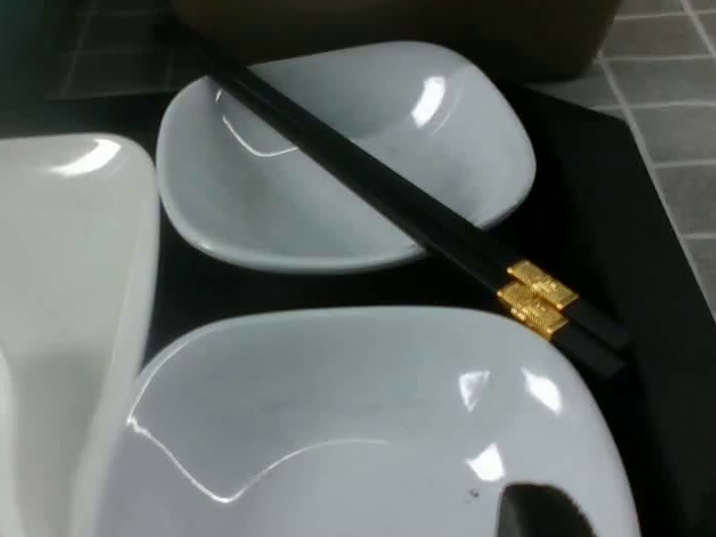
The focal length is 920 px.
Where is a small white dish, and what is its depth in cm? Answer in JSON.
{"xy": [332, 435], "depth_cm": 26.2}
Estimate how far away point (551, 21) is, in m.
0.371
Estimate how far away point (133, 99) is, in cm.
39.6
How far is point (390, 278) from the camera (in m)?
0.300
